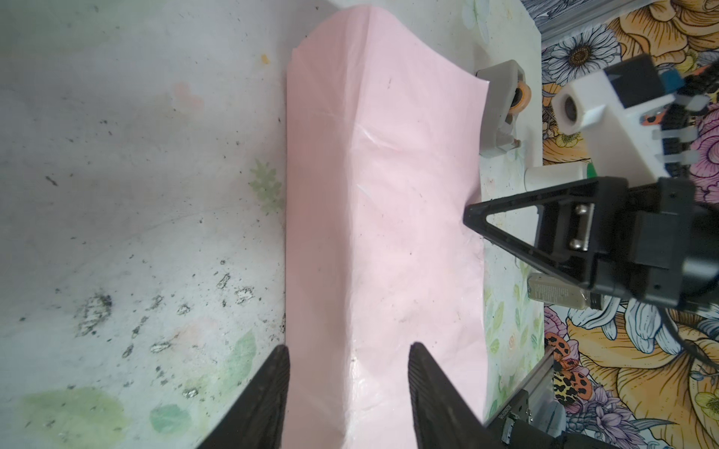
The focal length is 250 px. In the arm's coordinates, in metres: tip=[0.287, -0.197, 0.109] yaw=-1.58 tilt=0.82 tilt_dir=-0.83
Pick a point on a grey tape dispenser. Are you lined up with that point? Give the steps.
Grey tape dispenser: at (500, 112)
Going straight down, the gripper lands at: (257, 304)
Gap right in the image ≈ 0.321 m
Gap up in the image ≈ 0.200 m
Image right, in the arm's axes = (cos(yaw), sin(yaw)) = (cos(-1.58), sin(-1.58)) = (-0.009, -1.000)
Image up, in the arm's axes = (-sin(yaw), cos(yaw)) = (1.000, -0.009)
Move = gap right · image right + gap up · image up = 0.321 · (-0.009, -1.000) + 0.200 · (1.000, -0.009) = (0.197, -0.323) m
Target = tip + move = (0.287, -0.197) + (0.197, -0.323) = (0.484, -0.520) m
Length of the move = √(0.197² + (-0.323)²) = 0.378 m
Lined up (within 0.02 m)? 0.378 ≥ 0.02, so no
